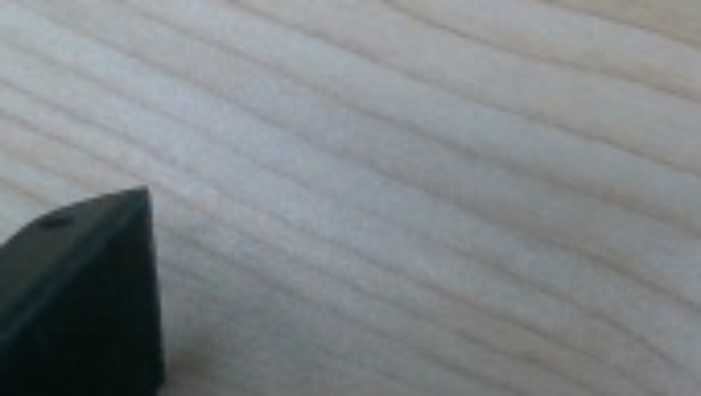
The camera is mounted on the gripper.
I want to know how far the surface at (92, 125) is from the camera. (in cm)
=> 12.1cm or so.
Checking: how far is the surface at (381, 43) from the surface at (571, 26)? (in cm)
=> Looks like 2.6cm.
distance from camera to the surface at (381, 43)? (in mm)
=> Maybe 124mm.
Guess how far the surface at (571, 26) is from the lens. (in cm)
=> It's roughly 12.3cm from the lens.
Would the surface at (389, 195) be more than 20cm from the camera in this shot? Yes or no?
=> No
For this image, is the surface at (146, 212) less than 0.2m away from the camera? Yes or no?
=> Yes
